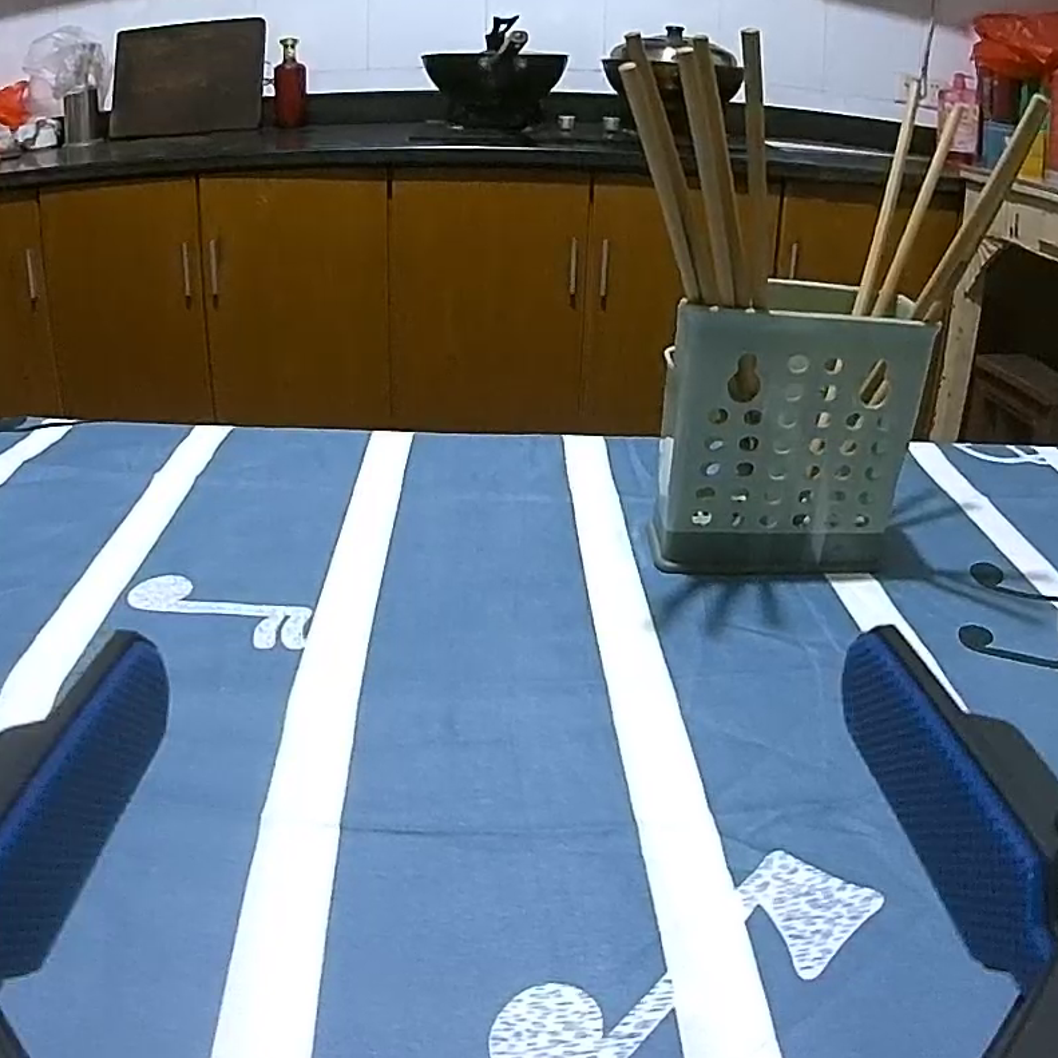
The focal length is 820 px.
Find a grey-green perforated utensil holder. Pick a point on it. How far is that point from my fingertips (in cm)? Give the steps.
Where the fingertips would meet: at (507, 626), depth ~ 13.1 cm
Grey-green perforated utensil holder: at (789, 417), depth ~ 39.5 cm
Ahead = object depth - fingertip depth = 39.5 - 13.1 = 26.4 cm
Right of the fingertips ~ 14.1 cm
Down from the fingertips ~ -3.2 cm
Total distance = sqrt(ahead**2 + right**2 + down**2) = sqrt(26.4**2 + 14.1**2 + (-3.2)**2) = 30.1 cm
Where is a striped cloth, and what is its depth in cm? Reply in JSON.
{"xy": [507, 900], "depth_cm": 23.4}
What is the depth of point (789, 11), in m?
1.917
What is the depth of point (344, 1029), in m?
0.184
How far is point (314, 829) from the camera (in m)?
0.257
